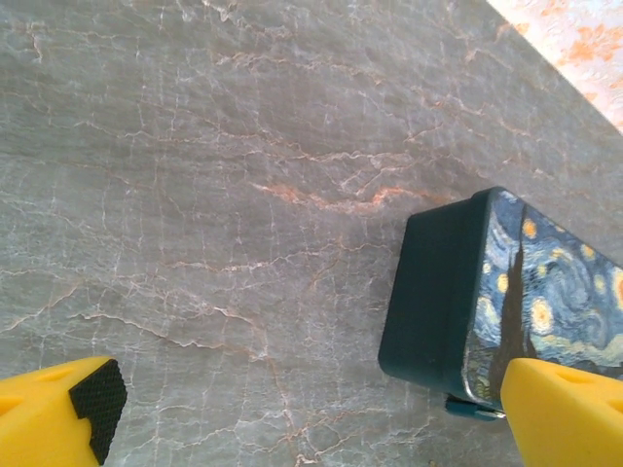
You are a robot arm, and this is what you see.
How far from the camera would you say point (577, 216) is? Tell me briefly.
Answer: The estimated depth of point (577, 216) from the camera is 42.0cm.
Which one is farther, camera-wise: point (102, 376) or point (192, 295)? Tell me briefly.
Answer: Of point (102, 376) and point (192, 295), the camera is farther from point (192, 295).
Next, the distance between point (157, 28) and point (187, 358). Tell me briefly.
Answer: The Euclidean distance from point (157, 28) to point (187, 358) measures 19.2cm.
